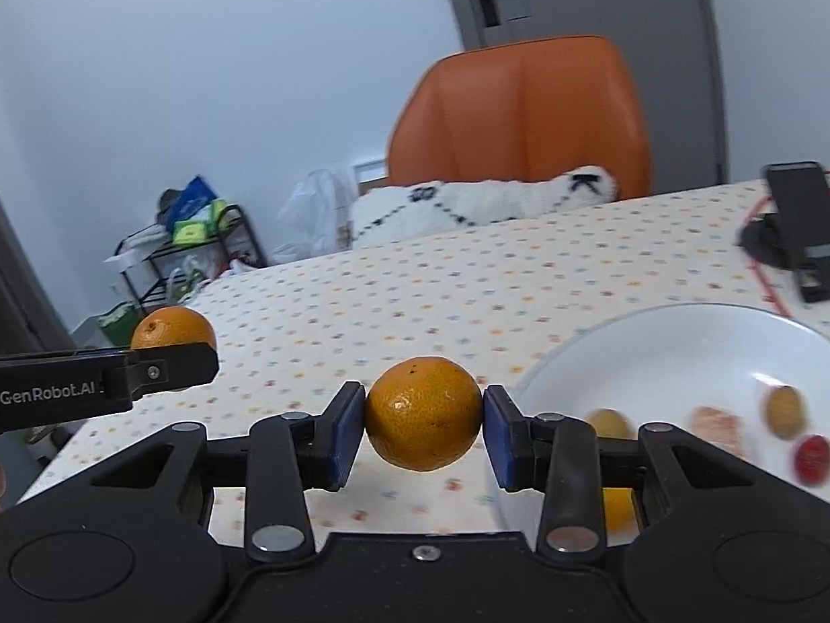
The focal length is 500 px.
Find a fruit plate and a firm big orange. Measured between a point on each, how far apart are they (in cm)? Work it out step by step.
Fruit plate: at (652, 365), depth ≈ 27.3 cm
Firm big orange: at (425, 408), depth ≈ 12.6 cm
Difference in the image plane ≈ 13.5 cm
Depth difference = 27.3 − 12.6 = 14.7 cm
Straight-line distance = √(difference in the image plane² + depth difference²) = √(13.5² + 14.7²) = 20.0 cm
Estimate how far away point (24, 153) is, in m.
1.934
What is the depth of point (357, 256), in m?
0.570
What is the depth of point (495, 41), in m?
1.522
